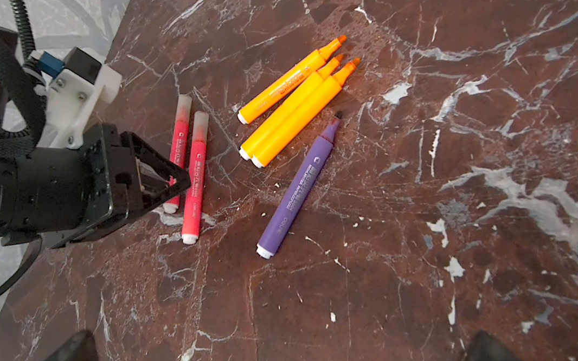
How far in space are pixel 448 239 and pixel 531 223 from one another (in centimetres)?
4.4

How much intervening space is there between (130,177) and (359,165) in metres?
0.170

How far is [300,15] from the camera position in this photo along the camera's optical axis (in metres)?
0.372

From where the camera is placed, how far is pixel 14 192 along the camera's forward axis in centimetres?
22.0

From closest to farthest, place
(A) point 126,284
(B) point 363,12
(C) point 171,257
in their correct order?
(B) point 363,12, (C) point 171,257, (A) point 126,284

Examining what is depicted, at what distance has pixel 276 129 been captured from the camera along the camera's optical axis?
0.317 m

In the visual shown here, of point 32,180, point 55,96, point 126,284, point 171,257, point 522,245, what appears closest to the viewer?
point 522,245

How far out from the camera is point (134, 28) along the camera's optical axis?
60.6cm

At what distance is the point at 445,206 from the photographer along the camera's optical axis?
0.236 metres

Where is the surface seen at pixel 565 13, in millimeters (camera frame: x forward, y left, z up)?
(229, -176, 100)

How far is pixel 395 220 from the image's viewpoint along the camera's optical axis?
0.251 metres

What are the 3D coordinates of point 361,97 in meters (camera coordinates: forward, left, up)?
(0.296, -0.059, 0.064)

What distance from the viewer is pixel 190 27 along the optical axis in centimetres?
49.7

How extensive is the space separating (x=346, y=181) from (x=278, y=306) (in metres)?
0.100

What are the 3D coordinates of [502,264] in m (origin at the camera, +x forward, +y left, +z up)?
(0.210, -0.117, -0.042)

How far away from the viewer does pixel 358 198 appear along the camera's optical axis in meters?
0.271

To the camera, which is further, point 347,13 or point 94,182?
point 347,13

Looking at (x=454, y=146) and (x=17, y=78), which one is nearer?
(x=17, y=78)

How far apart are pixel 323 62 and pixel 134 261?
27.3cm

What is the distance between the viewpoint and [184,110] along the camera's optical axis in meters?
0.418

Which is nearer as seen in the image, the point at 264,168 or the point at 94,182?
the point at 94,182

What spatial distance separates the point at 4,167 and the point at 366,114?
24.8cm

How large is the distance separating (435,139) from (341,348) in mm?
143
